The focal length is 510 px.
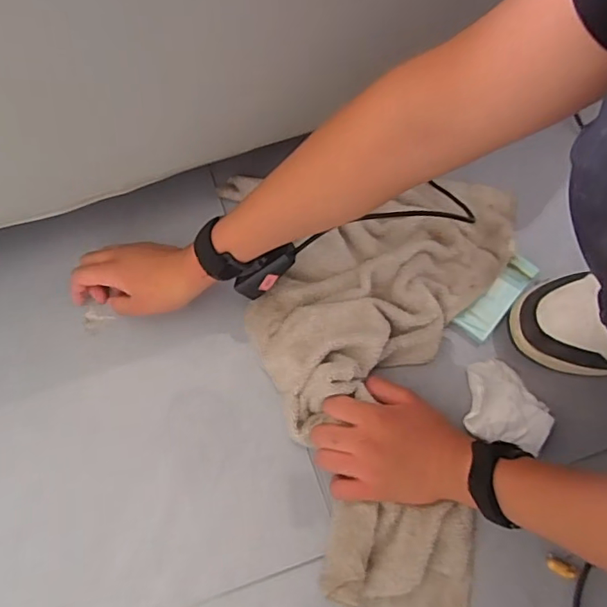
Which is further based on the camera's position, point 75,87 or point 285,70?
point 285,70

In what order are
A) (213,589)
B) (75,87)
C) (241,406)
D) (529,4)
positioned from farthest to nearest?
(241,406) > (213,589) > (75,87) > (529,4)

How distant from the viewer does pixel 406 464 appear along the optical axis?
45.5 cm

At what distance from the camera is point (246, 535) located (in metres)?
0.49

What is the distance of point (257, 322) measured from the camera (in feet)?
1.77

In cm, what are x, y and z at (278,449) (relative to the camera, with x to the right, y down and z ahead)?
(-2.6, 14.8, 51.5)

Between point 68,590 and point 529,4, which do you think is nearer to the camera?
point 529,4

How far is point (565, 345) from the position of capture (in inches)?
19.90

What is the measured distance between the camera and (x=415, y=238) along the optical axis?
1.945 ft

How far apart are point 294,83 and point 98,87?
0.18 metres

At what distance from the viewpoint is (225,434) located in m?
0.52

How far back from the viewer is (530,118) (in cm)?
28.4

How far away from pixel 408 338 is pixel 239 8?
0.34 metres

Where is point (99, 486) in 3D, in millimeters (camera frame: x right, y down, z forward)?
(-205, 184, 507)

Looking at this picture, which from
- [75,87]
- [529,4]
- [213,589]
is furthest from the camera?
[213,589]

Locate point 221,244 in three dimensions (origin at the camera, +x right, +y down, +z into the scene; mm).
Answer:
(-75, -54, 463)

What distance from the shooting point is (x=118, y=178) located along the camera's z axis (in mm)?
506

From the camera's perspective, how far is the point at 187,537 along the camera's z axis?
488mm

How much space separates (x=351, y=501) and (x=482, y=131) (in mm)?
339

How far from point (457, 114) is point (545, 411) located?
34.0cm

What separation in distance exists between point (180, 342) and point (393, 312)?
22.7 centimetres

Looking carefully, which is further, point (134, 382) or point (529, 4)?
point (134, 382)

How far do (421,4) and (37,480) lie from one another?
574 millimetres
